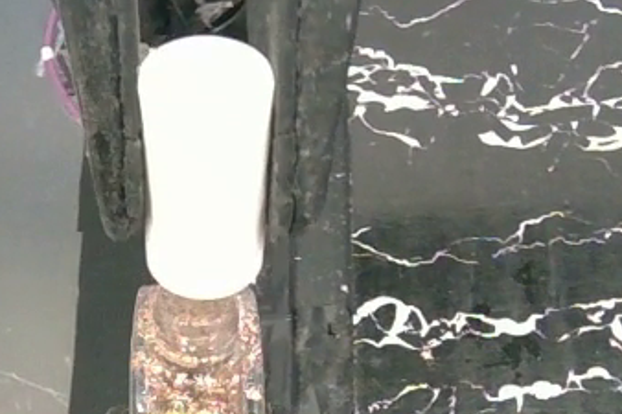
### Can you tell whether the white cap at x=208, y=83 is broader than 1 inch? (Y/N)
N.

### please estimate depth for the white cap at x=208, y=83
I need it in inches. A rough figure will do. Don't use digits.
Four inches.

